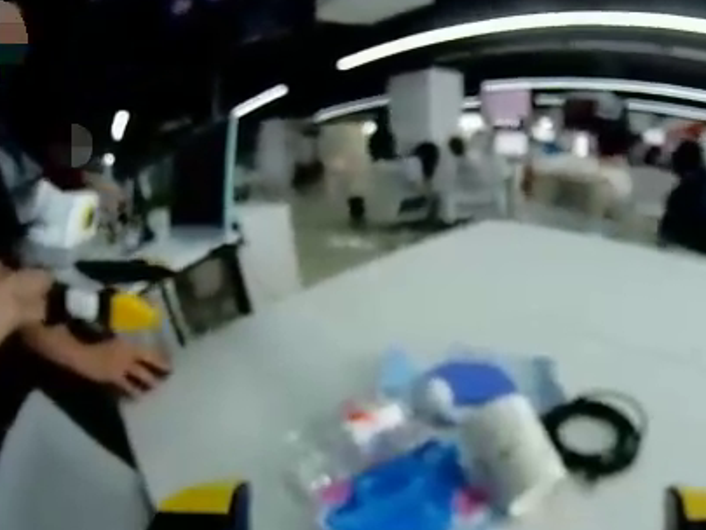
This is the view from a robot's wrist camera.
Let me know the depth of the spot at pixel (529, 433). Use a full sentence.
The z-distance from the camera to the spot at pixel (529, 433) is 23.8 cm.
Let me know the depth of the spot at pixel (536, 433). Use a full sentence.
The z-distance from the camera to the spot at pixel (536, 433) is 23.9 cm.
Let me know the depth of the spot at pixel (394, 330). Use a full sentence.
The z-distance from the camera to the spot at pixel (394, 330) is 56.0 cm.
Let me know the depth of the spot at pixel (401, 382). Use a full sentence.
The z-distance from the camera to the spot at pixel (401, 382) is 41.2 cm.
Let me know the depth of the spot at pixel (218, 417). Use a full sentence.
The z-distance from the camera to the spot at pixel (218, 417) is 41.9 cm.
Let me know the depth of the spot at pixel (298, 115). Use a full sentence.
The z-distance from the camera to the spot at pixel (298, 115) is 518.5 cm.
